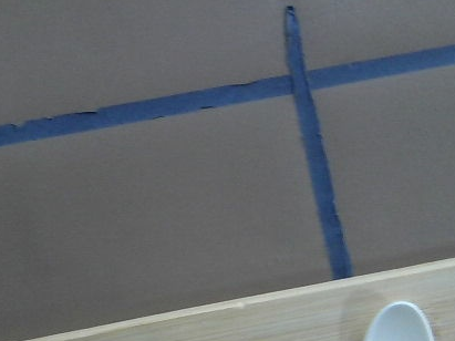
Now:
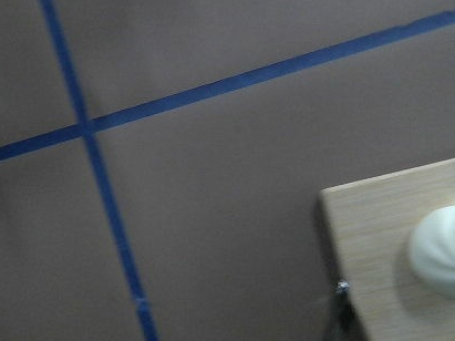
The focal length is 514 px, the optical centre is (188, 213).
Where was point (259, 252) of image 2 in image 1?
out of view
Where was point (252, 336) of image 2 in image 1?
out of view
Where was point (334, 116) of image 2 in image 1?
out of view
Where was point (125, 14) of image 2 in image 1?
out of view
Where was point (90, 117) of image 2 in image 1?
out of view
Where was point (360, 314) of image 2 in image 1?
out of view
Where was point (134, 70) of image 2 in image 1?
out of view
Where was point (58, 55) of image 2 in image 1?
out of view
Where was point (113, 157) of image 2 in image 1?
out of view
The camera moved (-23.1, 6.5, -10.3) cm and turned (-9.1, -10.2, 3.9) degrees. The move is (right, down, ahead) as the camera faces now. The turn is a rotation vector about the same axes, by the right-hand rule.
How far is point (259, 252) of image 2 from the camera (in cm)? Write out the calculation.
Match in image 1: out of view, so can't triangulate
Depth by eye ≈ 36.8 cm
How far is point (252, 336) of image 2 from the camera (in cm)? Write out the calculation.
Match in image 1: out of view, so can't triangulate
Depth by eye ≈ 37.1 cm
